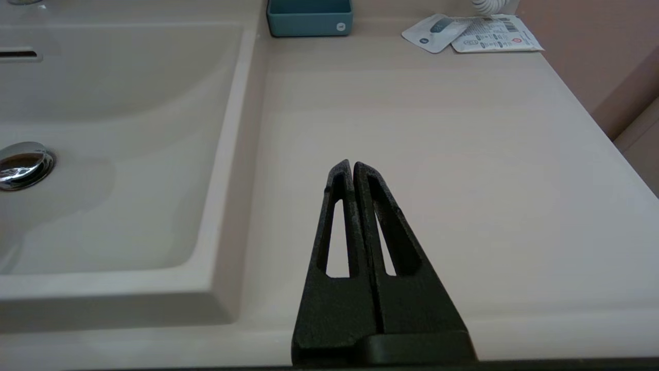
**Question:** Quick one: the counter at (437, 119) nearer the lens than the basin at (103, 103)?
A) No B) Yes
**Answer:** B

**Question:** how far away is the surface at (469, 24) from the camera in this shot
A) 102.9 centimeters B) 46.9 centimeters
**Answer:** B

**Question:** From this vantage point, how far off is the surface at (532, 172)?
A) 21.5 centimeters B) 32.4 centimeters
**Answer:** B

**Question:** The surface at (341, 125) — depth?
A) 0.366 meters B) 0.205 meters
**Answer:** A

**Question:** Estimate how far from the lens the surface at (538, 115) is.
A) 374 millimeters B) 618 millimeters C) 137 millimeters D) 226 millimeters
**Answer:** A

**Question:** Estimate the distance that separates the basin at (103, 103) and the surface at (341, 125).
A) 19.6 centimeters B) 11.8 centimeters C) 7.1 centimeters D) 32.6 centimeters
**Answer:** D

